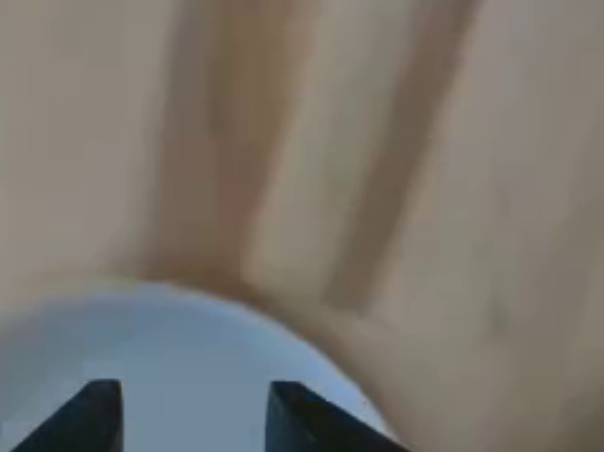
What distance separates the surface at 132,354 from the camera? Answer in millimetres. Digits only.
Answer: 269
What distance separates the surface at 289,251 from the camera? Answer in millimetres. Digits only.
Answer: 272
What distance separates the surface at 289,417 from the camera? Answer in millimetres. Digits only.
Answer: 94
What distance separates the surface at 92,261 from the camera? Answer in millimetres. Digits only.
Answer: 269
